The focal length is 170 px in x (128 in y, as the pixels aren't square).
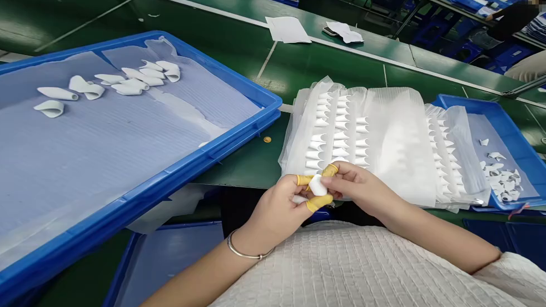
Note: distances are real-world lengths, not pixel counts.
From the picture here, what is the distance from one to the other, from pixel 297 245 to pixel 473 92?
133.5 cm

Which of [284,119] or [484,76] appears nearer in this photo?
[284,119]

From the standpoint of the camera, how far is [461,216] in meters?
1.089

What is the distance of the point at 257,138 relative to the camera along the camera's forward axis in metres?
0.502

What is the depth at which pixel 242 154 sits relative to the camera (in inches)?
19.26

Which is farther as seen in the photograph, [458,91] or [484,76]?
[484,76]

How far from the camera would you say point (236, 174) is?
464 mm

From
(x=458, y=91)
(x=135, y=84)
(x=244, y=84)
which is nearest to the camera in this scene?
(x=244, y=84)

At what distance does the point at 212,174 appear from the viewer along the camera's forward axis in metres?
0.485

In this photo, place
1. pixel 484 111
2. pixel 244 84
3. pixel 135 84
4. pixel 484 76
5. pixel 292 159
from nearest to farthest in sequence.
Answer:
pixel 292 159 → pixel 244 84 → pixel 135 84 → pixel 484 111 → pixel 484 76

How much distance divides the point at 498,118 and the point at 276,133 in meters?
1.008

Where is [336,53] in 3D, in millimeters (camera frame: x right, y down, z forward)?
(277, -603, 692)

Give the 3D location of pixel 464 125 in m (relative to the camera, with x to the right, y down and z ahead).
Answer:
(0.574, -0.110, 0.380)

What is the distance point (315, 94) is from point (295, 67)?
1.121 ft

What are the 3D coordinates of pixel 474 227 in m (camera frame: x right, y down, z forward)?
(1.629, 0.832, 1.093)

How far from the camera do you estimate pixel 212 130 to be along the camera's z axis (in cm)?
43.7

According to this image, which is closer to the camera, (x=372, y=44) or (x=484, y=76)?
(x=372, y=44)

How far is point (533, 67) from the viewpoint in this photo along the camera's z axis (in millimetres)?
779

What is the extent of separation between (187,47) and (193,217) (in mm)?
1019

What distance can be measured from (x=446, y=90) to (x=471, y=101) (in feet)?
0.592

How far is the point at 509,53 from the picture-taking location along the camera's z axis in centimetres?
157.8

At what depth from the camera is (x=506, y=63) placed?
1625mm

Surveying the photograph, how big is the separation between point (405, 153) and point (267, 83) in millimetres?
521
